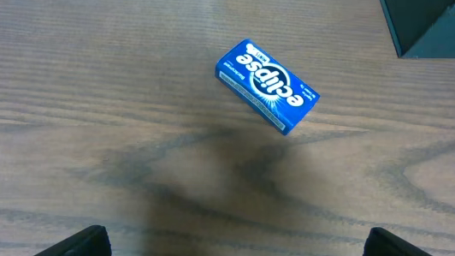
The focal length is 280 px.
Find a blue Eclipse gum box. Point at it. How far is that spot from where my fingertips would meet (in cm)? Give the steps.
Where the fingertips would meet: pixel (232, 242), depth ≈ 9.5 cm
Blue Eclipse gum box: pixel (269, 87), depth ≈ 20.8 cm
Forward = object depth - fingertip depth = 20.8 - 9.5 = 11.3 cm
Right of the fingertips ≈ 2.7 cm
Down from the fingertips ≈ -7.5 cm
Distance = √(forward² + right² + down²) = √(11.3² + 2.7² + (-7.5)²) = 13.8 cm
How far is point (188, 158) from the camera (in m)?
0.21
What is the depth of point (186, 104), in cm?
22.4
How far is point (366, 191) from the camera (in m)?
0.21
